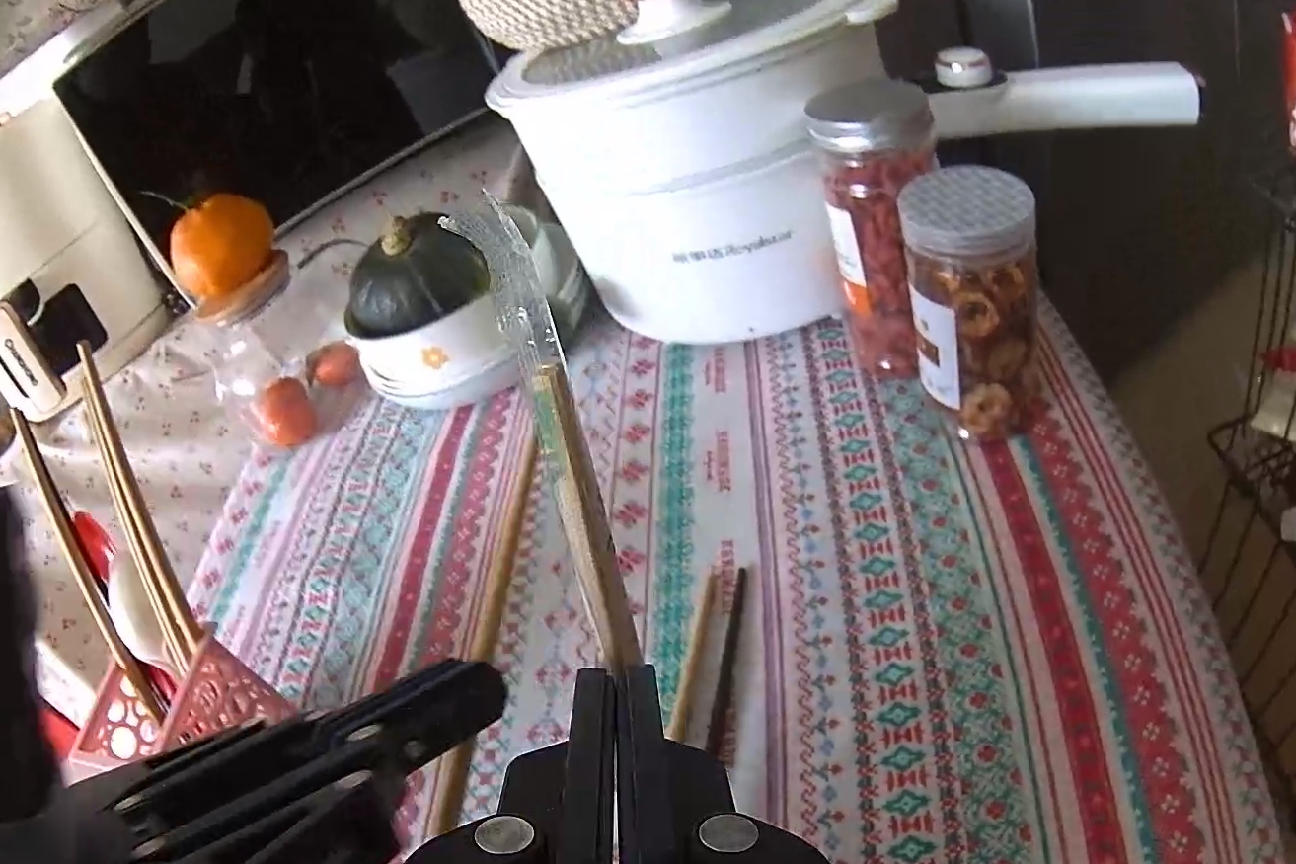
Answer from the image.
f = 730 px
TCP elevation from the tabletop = 0.16m.
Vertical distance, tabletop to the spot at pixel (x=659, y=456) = 0.00m.
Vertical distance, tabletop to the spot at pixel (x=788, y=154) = 0.12m.
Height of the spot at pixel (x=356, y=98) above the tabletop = 0.19m.
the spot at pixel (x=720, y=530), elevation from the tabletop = 0.00m.
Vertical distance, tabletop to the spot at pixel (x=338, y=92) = 0.21m.
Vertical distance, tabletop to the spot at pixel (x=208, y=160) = 0.22m.
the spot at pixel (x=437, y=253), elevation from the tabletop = 0.10m.
